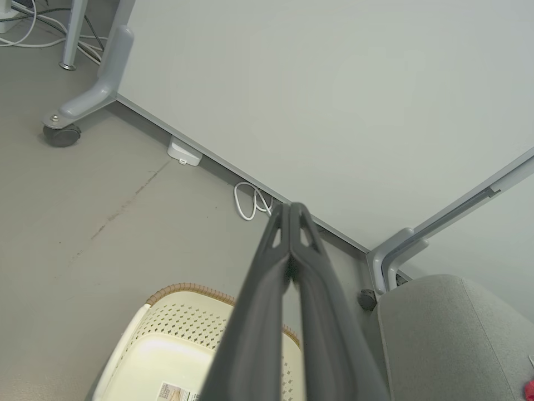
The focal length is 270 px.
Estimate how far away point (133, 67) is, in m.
0.65
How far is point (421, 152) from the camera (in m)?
0.73
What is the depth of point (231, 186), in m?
0.85
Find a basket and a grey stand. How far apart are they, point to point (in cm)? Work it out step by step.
Basket: at (157, 366), depth ≈ 43.3 cm
Grey stand: at (63, 131), depth ≈ 56.5 cm
Difference across the image ≈ 49.6 cm
Depth difference = 56.5 - 43.3 = 13.2 cm
Distance = √(difference across the image² + depth difference²) = √(49.6² + 13.2²) = 51.3 cm
